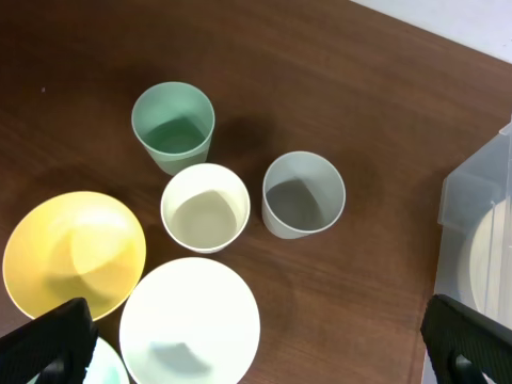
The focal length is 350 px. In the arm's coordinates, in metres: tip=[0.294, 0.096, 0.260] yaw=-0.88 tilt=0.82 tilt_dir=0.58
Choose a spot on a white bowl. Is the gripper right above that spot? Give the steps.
White bowl: pixel (189, 326)
Going straight down, the gripper lands at: (228, 320)
Error right in the picture ~ -0.038 m
Error up in the picture ~ -0.006 m
Picture right, in the arm's axes = (cos(yaw), sin(yaw)) = (cos(-0.88), sin(-0.88)) = (0.637, -0.771)
Picture up, in the arm's axes = (-sin(yaw), cos(yaw)) = (0.771, 0.637)
Move = error right * picture right + error up * picture up = -0.038 * (0.637, -0.771) + (-0.006) * (0.771, 0.637) = (-0.029, 0.025) m
Target = tip + move = (0.294, 0.096) + (-0.029, 0.025) = (0.265, 0.121) m
Distance to move = sqrt((-0.029)**2 + 0.025**2) = 0.038 m
Lined up (within 0.02 m)? 0.038 >= 0.02, so no
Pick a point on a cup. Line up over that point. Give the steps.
Cup: pixel (305, 193)
Going straight down, the gripper lands at: (228, 320)
Error right in the picture ~ 0.080 m
Error up in the picture ~ 0.135 m
Picture right, in the arm's axes = (cos(yaw), sin(yaw)) = (cos(-0.88), sin(-0.88)) = (0.637, -0.771)
Picture up, in the arm's axes = (-sin(yaw), cos(yaw)) = (0.771, 0.637)
Move = error right * picture right + error up * picture up = 0.080 * (0.637, -0.771) + 0.135 * (0.771, 0.637) = (0.155, 0.024) m
Target = tip + move = (0.294, 0.096) + (0.155, 0.024) = (0.449, 0.120) m
Distance to move = sqrt(0.155**2 + 0.024**2) = 0.157 m
Lined up to begin with (within 0.02 m)? 0.157 >= 0.02, so no
